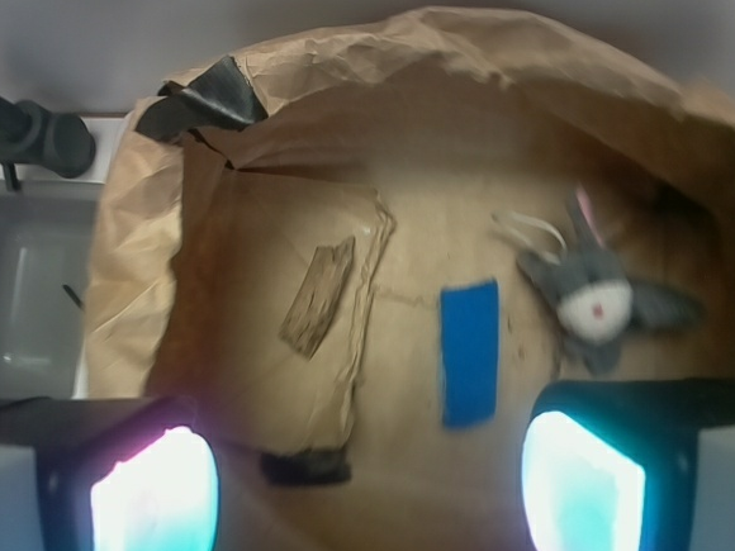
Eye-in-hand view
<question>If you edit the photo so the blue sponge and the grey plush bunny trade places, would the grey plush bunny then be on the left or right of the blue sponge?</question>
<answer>left</answer>
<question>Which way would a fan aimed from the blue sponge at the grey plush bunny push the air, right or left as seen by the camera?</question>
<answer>right</answer>
